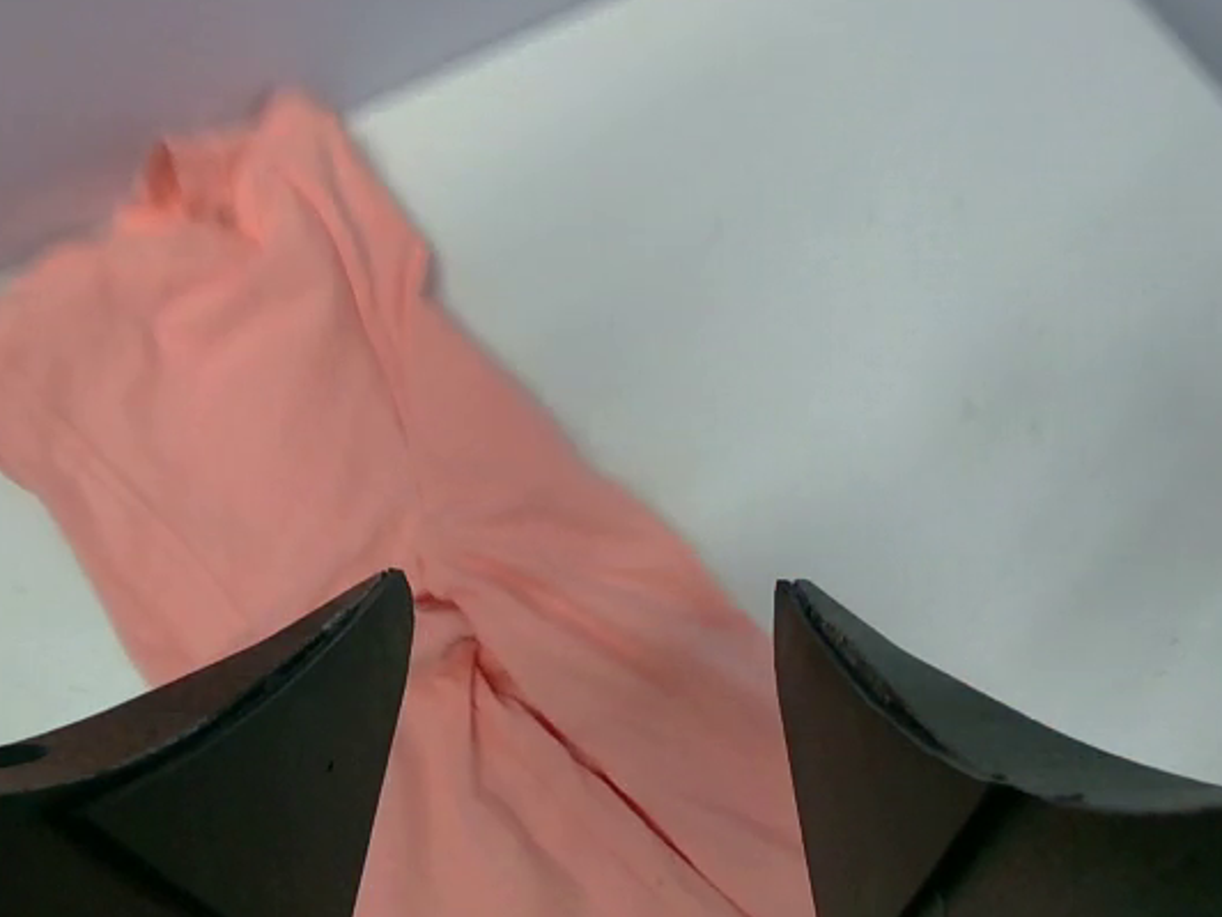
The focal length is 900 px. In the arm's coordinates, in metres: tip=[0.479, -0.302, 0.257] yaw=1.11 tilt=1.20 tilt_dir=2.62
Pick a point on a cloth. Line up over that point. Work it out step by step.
Cloth: pixel (226, 382)
Going straight down, the gripper lands at: (524, 701)
Error right in the image ≈ -0.129 m
Error up in the image ≈ 0.126 m
Image right, in the arm's axes = (cos(yaw), sin(yaw)) = (cos(1.11), sin(1.11)) = (0.445, 0.896)
Image up, in the arm's axes = (-sin(yaw), cos(yaw)) = (-0.896, 0.445)
Move = error right × image right + error up × image up = -0.129 × (0.445, 0.896) + 0.126 × (-0.896, 0.445) = (-0.170, -0.060) m
Goal = tip + move = (0.479, -0.302) + (-0.170, -0.060) = (0.309, -0.362) m
Length of the move = √((-0.170)² + (-0.060)²) = 0.180 m
Lined up to begin with (within 0.02 m)? 0.180 ≥ 0.02, so no
